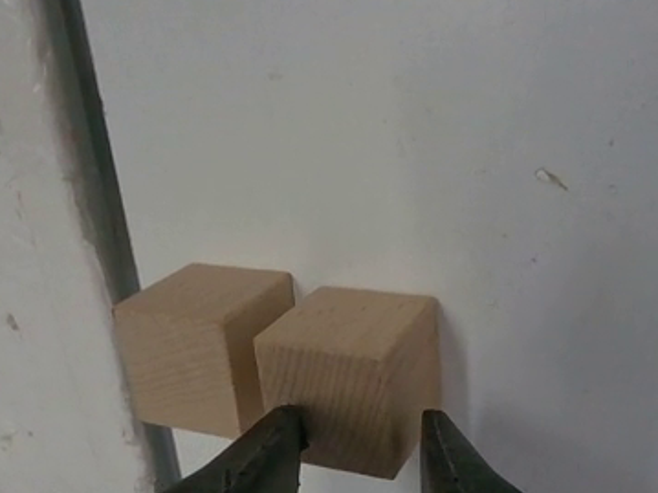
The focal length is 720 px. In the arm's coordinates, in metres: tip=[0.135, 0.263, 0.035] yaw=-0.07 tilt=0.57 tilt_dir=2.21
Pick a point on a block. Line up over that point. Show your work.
Block: at (350, 356)
Spot straight below the gripper: (357, 424)
Offset right in the image ≈ 0.000 m
Offset up in the image ≈ 0.016 m
Image right, in the arm's axes = (cos(yaw), sin(yaw)) = (cos(-0.07), sin(-0.07)) = (0.998, -0.070)
Image up, in the arm's axes = (-sin(yaw), cos(yaw)) = (0.070, 0.998)
Move = offset right × image right + offset up × image up = 0.000 × (0.998, -0.070) + 0.016 × (0.070, 0.998) = (0.001, 0.016) m
Goal = tip + move = (0.135, 0.263) + (0.001, 0.016) = (0.136, 0.279) m
Length of the move = √(0.001² + 0.016²) = 0.016 m
Lined up before moving (within 0.02 m)? 0.016 < 0.02, so yes
